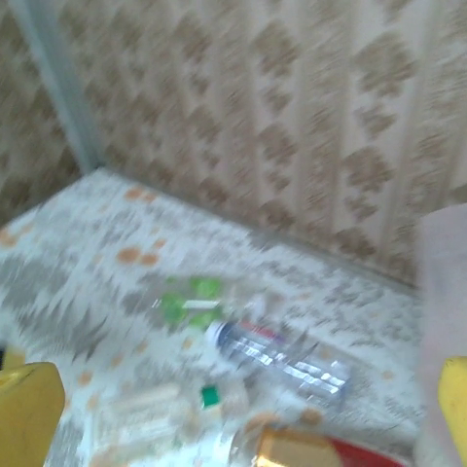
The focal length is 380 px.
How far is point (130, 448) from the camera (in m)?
0.42
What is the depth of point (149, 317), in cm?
54.8
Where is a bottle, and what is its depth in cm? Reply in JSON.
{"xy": [303, 365], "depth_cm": 45.2}
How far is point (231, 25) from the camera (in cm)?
49.7
